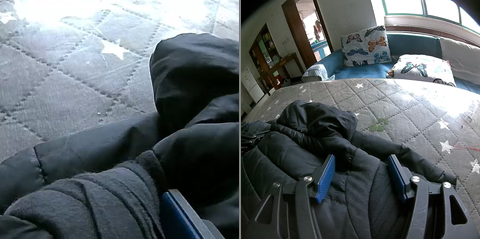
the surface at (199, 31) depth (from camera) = 26 cm
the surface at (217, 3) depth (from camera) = 31 cm
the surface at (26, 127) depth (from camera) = 16 cm
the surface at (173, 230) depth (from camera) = 10 cm
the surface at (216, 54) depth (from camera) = 14 cm
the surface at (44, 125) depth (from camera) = 16 cm
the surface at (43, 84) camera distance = 18 cm
